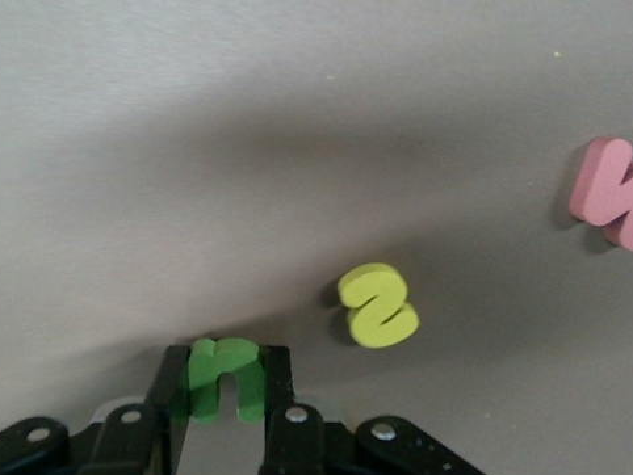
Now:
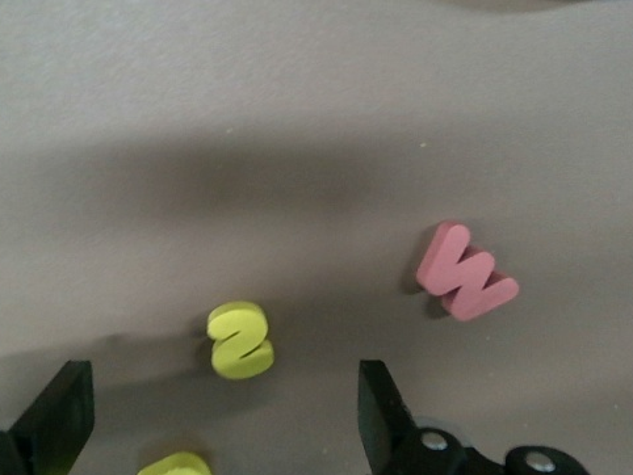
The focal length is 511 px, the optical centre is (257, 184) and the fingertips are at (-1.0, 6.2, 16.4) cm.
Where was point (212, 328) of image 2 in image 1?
[346, 296]
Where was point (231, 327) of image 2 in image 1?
[367, 292]
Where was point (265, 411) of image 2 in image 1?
[418, 377]
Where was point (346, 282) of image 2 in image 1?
[486, 226]
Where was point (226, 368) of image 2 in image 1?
[367, 336]
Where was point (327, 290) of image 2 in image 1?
[467, 238]
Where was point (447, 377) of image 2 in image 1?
[623, 319]
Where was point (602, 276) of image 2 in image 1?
out of view
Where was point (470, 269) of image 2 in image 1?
out of view
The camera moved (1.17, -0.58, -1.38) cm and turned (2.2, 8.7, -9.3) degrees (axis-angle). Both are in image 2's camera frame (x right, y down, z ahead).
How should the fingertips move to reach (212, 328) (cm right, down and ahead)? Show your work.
In image 1: (346, 296)
Lens distortion: small
Without the rotation = (346, 296) rotated by (-2.2, -8.7, 9.3) degrees = (248, 322)
Disparity in x = 248 − 212 = 36 px
Pixels from centre = 248 − 257 = -9 px
Depth = (focal length × move right − pixels from centre × move ahead) ÷ disparity = (511 × 1.17 − (-9) × (-1.38)) ÷ 36 = (597.87 − 12.42) ÷ 36 = 585.45 ÷ 36 = 16.3 cm
Right of the camera = (x − centre x) × depth ÷ focal length = (212 − 257) × 16.3 ÷ 511 = -1.4 cm
Down from the camera = (y − centre y) × depth ÷ focal length = (328 − 184) × 16.3 ÷ 511 = 4.6 cm
Offset = (right, down, depth) − fingertips = (-1.4, 4.6, 16.3) − (-1.0, 6.2, 16.4) = (-0.4, -1.6, -0.1) cm
Between the fingers? maybe
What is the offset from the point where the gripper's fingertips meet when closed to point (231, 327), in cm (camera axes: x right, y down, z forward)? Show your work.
In image 1: (367, 292)
Lens distortion: small
Without the rotation = (367, 292) rotated by (-2.2, -8.7, 9.3) degrees = (269, 320)
Disparity in x = 269 − 231 = 38 px
Pixels from centre = 269 − 257 = 12 px
Depth = (focal length × move right − pixels from centre × move ahead) ÷ disparity = (511 × 1.17 − 12 × (-1.38)) ÷ 38 = (597.87 − (-16.56)) ÷ 38 = 614.43 ÷ 38 = 16.2 cm
Right of the camera = (x − centre x) × depth ÷ focal length = (231 − 257) × 16.2 ÷ 511 = -0.8 cm
Down from the camera = (y − centre y) × depth ÷ focal length = (327 − 184) × 16.2 ÷ 511 = 4.5 cm
Offset = (right, down, depth) − fingertips = (-0.8, 4.5, 16.2) − (-1.0, 6.2, 16.4) = (0.2, -1.7, -0.2) cm
Between the fingers? maybe
